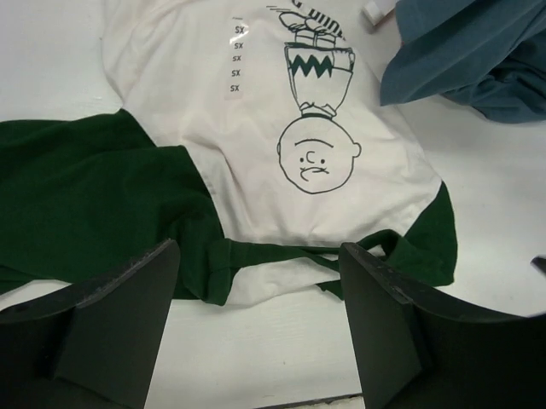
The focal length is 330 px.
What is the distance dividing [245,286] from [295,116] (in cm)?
19.3

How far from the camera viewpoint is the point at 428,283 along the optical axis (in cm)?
35.5

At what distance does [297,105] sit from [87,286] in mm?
314

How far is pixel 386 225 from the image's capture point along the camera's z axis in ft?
1.250

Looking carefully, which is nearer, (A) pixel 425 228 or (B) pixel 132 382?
(B) pixel 132 382

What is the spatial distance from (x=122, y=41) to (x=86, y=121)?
10.9cm

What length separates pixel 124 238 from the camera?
12.25 inches

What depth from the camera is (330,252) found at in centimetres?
35.9

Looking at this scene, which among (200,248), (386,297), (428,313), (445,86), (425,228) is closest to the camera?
(428,313)

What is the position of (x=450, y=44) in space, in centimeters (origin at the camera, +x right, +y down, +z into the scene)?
(16.1, -14.7, 29.3)

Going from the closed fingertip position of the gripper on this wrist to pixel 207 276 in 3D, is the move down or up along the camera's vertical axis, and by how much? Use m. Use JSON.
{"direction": "down", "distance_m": 0.042}

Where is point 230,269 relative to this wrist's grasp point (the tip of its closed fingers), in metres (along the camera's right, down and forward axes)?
(-0.032, 0.041, 0.171)

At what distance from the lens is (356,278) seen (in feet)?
0.394

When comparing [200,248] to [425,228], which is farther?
[425,228]

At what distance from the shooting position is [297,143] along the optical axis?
0.371 metres

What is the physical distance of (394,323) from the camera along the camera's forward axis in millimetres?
83

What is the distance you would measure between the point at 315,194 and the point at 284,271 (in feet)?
0.303

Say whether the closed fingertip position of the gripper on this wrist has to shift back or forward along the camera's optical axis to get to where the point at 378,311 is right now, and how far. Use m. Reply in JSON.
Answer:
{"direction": "back", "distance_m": 0.054}

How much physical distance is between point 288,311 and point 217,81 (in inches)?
10.40

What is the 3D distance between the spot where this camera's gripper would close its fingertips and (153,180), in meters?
0.201

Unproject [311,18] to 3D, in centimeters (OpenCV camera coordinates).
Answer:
(4.9, -22.3, 38.4)

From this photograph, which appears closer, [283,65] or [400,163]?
[283,65]

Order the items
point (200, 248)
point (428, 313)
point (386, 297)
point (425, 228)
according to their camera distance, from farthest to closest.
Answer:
1. point (425, 228)
2. point (200, 248)
3. point (386, 297)
4. point (428, 313)

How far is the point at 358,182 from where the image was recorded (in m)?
0.388

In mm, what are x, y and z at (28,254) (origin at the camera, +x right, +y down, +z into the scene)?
(-214, 40, 293)

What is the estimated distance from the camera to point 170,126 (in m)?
0.356

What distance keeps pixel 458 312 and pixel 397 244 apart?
275 millimetres
